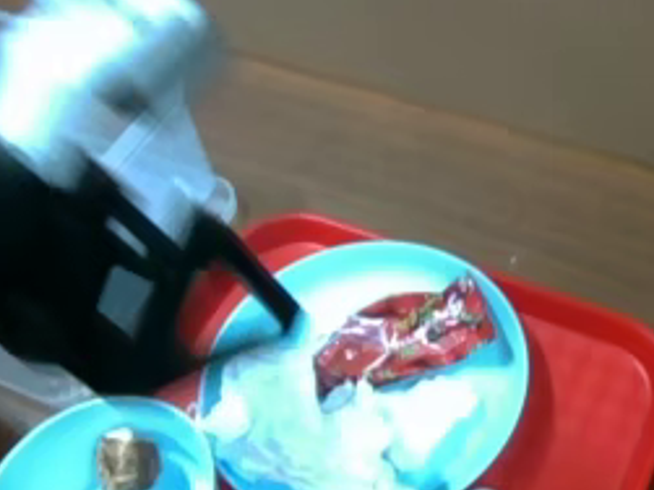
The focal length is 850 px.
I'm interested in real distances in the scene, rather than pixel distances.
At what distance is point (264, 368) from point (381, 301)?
7.9cm

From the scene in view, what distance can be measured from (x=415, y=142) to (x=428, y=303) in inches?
6.17

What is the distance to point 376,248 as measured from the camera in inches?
20.64

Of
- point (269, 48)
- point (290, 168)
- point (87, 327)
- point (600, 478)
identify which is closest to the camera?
point (87, 327)

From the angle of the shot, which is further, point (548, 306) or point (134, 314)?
point (548, 306)

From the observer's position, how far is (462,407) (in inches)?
18.21

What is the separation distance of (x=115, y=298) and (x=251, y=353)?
0.227 m

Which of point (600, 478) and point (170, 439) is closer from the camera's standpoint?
point (600, 478)

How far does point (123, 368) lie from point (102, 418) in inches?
7.84

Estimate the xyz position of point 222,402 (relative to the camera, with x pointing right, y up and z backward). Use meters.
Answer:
(-0.056, -0.090, -0.492)

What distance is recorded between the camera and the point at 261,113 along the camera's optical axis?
0.667m

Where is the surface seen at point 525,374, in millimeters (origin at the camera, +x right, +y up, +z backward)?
(109, -71, -450)

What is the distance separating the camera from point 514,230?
21.42 inches

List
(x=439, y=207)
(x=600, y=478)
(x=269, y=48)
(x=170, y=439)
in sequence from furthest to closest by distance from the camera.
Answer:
(x=269, y=48) > (x=439, y=207) > (x=170, y=439) > (x=600, y=478)

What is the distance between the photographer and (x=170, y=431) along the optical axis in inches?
18.18

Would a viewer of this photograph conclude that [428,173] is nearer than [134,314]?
No

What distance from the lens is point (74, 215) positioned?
0.287 meters

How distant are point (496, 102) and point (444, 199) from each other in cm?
8.0

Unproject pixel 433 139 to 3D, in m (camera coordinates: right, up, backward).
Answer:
(0.079, 0.075, -0.613)

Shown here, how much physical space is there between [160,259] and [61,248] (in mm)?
29

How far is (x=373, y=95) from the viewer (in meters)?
0.654

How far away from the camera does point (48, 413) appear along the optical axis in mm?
534

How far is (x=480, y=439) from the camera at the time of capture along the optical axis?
17.65 inches
